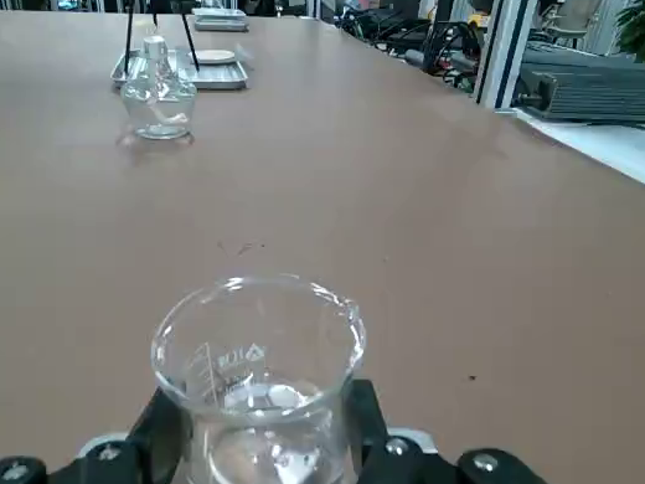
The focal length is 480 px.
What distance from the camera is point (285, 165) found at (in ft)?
1.496

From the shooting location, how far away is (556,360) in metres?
0.253

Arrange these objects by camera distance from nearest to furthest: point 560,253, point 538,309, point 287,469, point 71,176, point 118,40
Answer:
point 287,469 < point 538,309 < point 560,253 < point 71,176 < point 118,40

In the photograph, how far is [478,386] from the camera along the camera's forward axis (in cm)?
23.2

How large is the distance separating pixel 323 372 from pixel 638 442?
147 millimetres

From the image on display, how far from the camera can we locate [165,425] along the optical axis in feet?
0.401

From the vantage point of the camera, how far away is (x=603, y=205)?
1.425 feet

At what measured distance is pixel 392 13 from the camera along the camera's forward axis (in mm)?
1410

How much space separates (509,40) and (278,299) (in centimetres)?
59.9

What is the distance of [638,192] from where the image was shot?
46.8 cm

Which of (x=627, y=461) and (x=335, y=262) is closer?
(x=627, y=461)

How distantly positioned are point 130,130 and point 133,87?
2.19 inches

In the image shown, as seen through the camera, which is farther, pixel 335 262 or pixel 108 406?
pixel 335 262

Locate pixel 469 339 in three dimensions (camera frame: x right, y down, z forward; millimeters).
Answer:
(78, 52, 261)

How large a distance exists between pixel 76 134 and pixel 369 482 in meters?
0.505

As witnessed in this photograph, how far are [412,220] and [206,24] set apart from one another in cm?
108.6

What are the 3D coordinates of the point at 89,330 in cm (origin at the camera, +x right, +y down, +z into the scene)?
(-11.9, 4.5, 23.9)

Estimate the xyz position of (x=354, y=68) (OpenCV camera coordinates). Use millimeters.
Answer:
(60, -330, 909)

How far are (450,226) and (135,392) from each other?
0.847ft

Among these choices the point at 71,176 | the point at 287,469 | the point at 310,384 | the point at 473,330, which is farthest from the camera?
the point at 71,176

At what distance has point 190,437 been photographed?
5.26 inches

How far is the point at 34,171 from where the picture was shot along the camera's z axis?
0.400 metres

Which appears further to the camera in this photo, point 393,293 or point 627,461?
point 393,293
